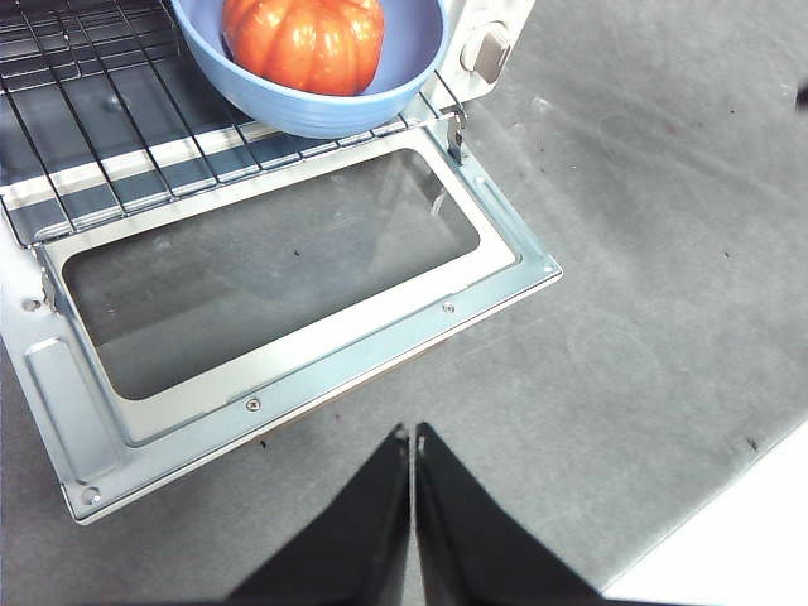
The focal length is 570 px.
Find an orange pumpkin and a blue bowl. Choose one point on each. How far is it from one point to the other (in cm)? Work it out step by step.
Orange pumpkin: pixel (318, 47), depth: about 29.4 cm
Blue bowl: pixel (417, 24), depth: about 33.7 cm
Difference across the image: about 6.0 cm
Depth difference = 33.7 - 29.4 = 4.3 cm
Straight-line distance = sqrt(difference across the image^2 + depth difference^2) = sqrt(6.0^2 + 4.3^2) = 7.4 cm
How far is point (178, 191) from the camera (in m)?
0.334
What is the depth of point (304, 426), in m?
0.320
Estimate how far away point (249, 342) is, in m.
0.334
